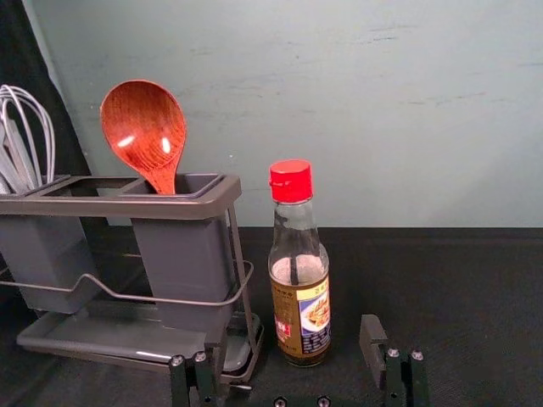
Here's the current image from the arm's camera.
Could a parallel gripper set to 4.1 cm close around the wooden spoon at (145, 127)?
no
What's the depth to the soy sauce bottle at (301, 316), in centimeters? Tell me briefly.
Close to 26.0 cm.
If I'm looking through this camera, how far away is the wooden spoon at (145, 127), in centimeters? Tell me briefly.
About 25.9 cm.
